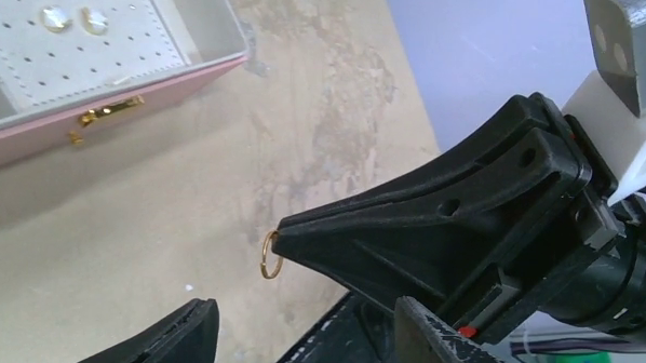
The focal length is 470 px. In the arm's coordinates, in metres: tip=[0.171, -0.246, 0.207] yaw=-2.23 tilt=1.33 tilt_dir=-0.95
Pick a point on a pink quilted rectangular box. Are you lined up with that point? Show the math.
Pink quilted rectangular box: pixel (17, 59)
Going straight down, the gripper lands at: (52, 348)
Offset right in the image ≈ -0.070 m
Offset up in the image ≈ 0.118 m
Image right, in the arm's axes = (cos(yaw), sin(yaw)) = (cos(-2.23), sin(-2.23)) = (-0.612, -0.790)
Image up, in the arm's axes = (-sin(yaw), cos(yaw)) = (0.790, -0.612)
Move = offset right × image right + offset up × image up = -0.070 × (-0.612, -0.790) + 0.118 × (0.790, -0.612) = (0.136, -0.017) m
Goal = tip + move = (0.171, -0.246) + (0.136, -0.017) = (0.307, -0.263) m
Distance to move = √(0.136² + (-0.017)²) = 0.137 m
Lined up (within 0.02 m)? 0.137 ≥ 0.02, so no
